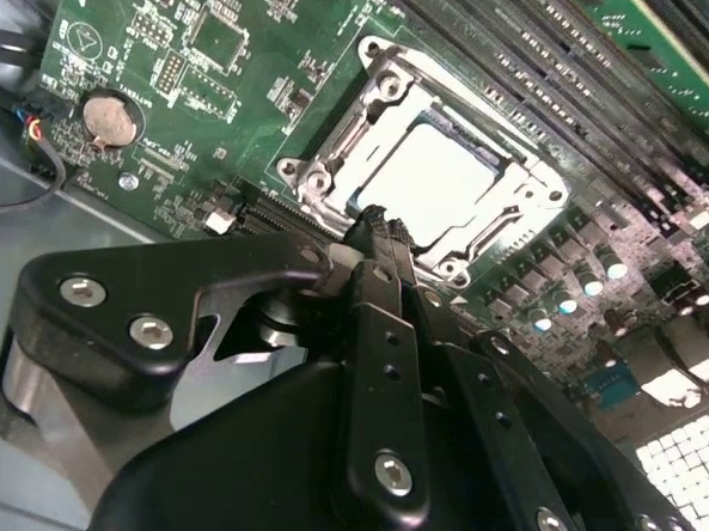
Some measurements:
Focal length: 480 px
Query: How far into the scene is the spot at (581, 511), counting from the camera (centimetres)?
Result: About 8.6 cm.
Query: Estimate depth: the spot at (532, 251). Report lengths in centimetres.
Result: About 21.1 cm.
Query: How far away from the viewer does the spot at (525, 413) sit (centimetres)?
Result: About 10.2 cm.
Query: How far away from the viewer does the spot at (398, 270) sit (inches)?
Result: About 5.2 in.
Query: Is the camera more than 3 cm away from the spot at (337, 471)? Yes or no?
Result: Yes.
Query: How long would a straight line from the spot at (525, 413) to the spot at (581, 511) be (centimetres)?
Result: About 2.1 cm.
